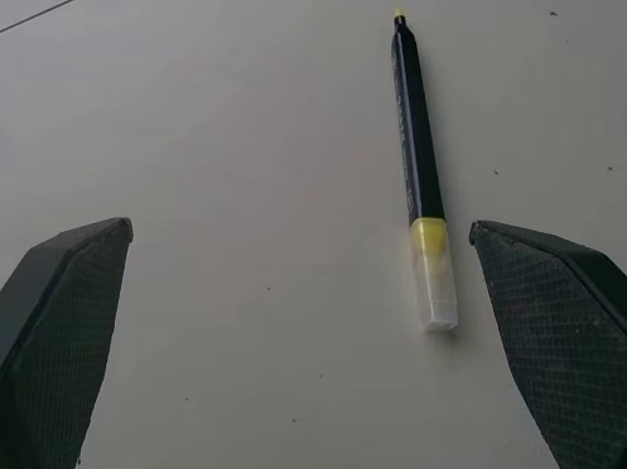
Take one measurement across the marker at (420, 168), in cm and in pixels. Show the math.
Physical span: about 1.1 cm
Endpoints: (405, 171), (436, 167)
Span in pixels = sqrt((436 - 405)^2 + (171 - 167)^2) = 31 px
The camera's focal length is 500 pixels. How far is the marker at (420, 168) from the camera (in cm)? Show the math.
Distance = focal length * physical span / span in pixels = 500 * 1.1 / 31 = 17.7 cm
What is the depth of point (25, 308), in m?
0.064
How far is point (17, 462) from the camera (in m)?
0.061
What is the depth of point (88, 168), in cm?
18.9
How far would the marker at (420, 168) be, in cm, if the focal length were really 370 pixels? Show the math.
Distance = focal length * physical span / span in pixels = 370 * 1.1 / 31 = 13.1 cm
